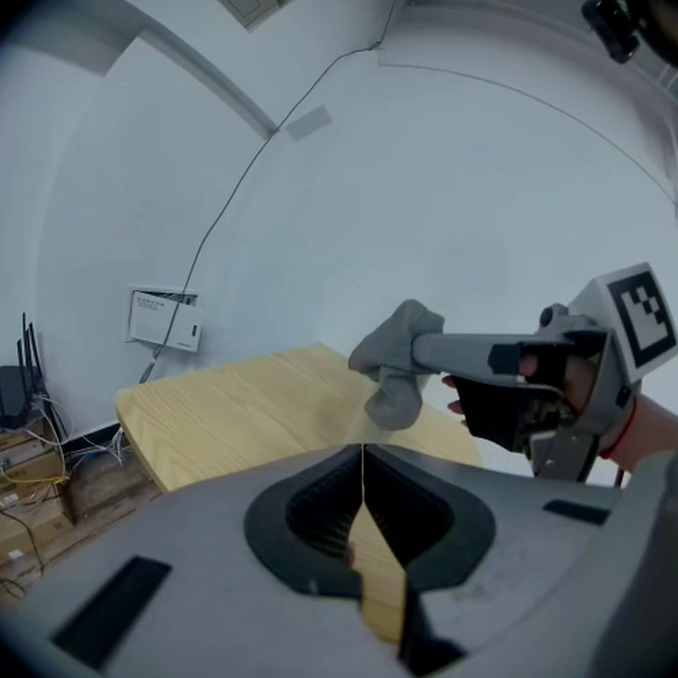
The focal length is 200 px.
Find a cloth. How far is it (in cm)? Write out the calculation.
Location: (396, 357)
Opposite edges: (354, 350), (429, 374)
Size in pixels = sqrt((429 - 354)^2 + (374 - 350)^2) = 79 px
Real size ≈ 6.6 cm
Depth = focal length * real size / size in pixels = 200 * 6.6 / 79 = 16.7 cm
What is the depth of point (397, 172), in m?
0.59
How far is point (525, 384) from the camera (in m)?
0.10
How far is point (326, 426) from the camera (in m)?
0.34
